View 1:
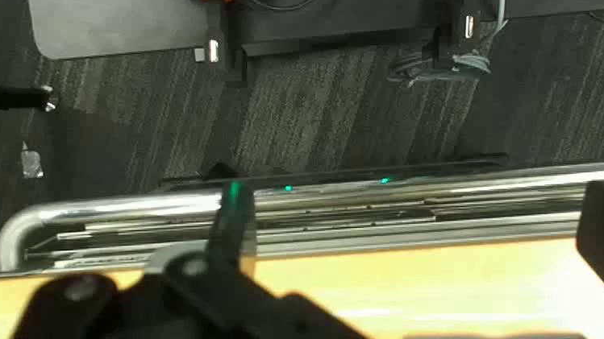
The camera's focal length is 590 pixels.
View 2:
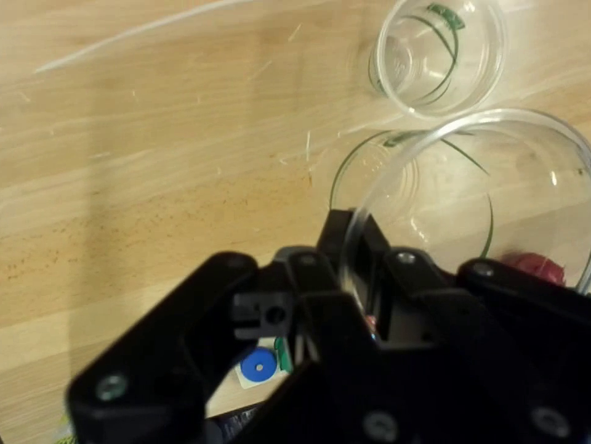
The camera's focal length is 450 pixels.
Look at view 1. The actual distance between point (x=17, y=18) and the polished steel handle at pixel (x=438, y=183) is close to 3.8 feet.
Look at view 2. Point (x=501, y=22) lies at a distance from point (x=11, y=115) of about 1.5 feet.
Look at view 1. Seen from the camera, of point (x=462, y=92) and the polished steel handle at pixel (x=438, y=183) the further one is point (x=462, y=92).
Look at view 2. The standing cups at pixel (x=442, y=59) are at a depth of 1.4 feet.
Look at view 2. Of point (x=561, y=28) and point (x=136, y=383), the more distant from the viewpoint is point (x=561, y=28).
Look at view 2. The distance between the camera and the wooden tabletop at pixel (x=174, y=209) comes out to 1.4 feet.
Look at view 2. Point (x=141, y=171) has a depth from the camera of 1.4 feet.
